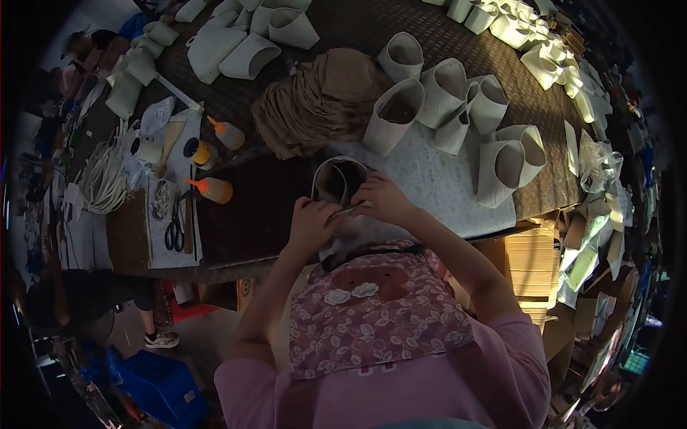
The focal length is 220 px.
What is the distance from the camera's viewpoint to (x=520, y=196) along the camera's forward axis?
583mm

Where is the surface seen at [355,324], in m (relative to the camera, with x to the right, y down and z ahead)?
(0.018, 0.112, 0.224)

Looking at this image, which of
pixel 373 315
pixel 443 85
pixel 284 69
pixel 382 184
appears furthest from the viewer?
pixel 284 69

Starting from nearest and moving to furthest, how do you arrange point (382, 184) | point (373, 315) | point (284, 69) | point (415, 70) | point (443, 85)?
point (373, 315)
point (382, 184)
point (415, 70)
point (443, 85)
point (284, 69)

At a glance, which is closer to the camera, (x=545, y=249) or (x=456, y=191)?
(x=456, y=191)

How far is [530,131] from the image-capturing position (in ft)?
1.618

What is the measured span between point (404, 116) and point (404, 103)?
43 millimetres

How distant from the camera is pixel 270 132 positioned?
0.566 metres

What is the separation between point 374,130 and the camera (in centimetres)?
48.8

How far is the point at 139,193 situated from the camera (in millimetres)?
643

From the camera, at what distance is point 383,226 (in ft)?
1.887

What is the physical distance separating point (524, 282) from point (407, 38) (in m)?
1.130

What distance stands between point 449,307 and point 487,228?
0.507 meters

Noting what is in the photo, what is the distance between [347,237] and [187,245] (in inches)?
20.99

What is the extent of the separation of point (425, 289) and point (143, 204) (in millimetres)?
999

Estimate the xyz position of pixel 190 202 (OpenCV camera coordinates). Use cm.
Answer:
(-49.0, -6.4, 61.0)

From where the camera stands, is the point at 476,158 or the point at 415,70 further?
the point at 476,158

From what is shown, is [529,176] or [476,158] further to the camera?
[476,158]

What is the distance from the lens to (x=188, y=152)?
517mm

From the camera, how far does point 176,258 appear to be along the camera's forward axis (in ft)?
2.037

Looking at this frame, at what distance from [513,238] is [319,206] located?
93.2 centimetres

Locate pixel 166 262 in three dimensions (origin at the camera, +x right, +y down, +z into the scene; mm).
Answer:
(-647, 156, 636)

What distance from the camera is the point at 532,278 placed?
714 millimetres
